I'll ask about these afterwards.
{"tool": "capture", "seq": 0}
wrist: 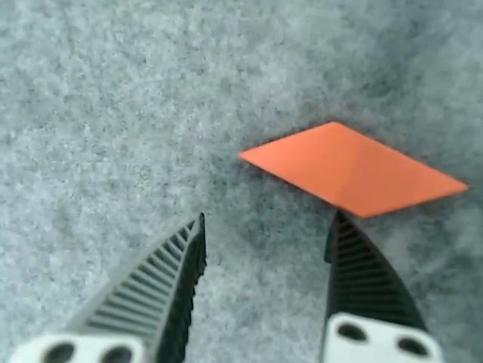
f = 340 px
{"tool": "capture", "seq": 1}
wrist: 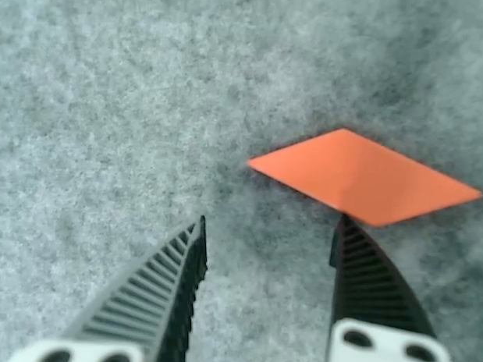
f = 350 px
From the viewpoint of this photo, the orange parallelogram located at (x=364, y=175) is 117 mm away.
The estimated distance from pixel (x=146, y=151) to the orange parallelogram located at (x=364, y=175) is 79 mm.
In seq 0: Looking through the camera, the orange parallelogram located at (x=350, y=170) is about 117 mm away.
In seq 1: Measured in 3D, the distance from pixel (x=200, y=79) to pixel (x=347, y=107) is 53 mm.
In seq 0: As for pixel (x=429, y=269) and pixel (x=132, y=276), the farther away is pixel (x=429, y=269).
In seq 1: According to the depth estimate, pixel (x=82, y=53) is 131 mm from the camera.
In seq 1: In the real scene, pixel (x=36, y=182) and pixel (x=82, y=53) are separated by 54 mm, point to point.
